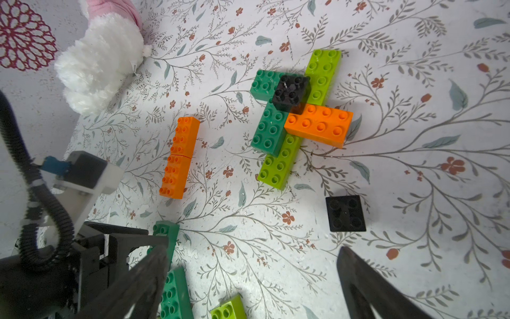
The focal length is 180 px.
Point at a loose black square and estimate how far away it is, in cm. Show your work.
Pixel: (346, 213)
Opposite edges: (328, 216), (362, 212)
Size in the image = sqrt((362 - 328)^2 + (216 - 212)^2) = 34 px
Physical size: about 3.2 cm
Depth = focal length * physical size / size in the image = 180 * 3.2 / 34 = 16.9 cm
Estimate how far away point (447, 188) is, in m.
0.165
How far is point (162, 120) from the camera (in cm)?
36.4
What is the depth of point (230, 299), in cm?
22.2
